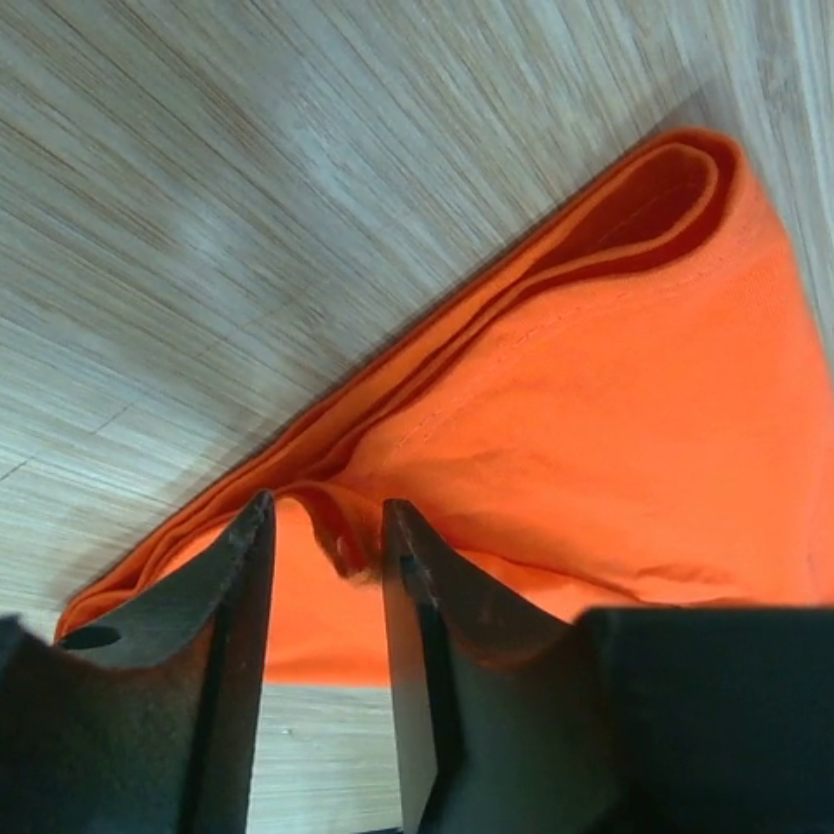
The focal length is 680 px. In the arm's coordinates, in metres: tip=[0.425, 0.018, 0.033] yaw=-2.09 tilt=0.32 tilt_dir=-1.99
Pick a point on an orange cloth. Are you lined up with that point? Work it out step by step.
Orange cloth: at (614, 421)
Going straight down, the gripper lands at: (311, 452)
Error right in the image: about 0.085 m
Error up in the image: about -0.016 m, after correcting for the viewing angle (in raw pixels, the point is above the landing spot)
Image right, in the arm's axes = (cos(yaw), sin(yaw)) = (cos(-2.09), sin(-2.09)) = (-0.496, -0.868)
Image up, in the arm's axes = (-sin(yaw), cos(yaw)) = (0.868, -0.496)
Move = error right * image right + error up * image up = 0.085 * (-0.496, -0.868) + (-0.016) * (0.868, -0.496) = (-0.056, -0.066) m
Goal = tip + move = (0.425, 0.018) + (-0.056, -0.066) = (0.369, -0.048) m
Distance to move = sqrt((-0.056)^2 + (-0.066)^2) = 0.087 m
Lined up (within 0.02 m)? 0.087 >= 0.02, so no
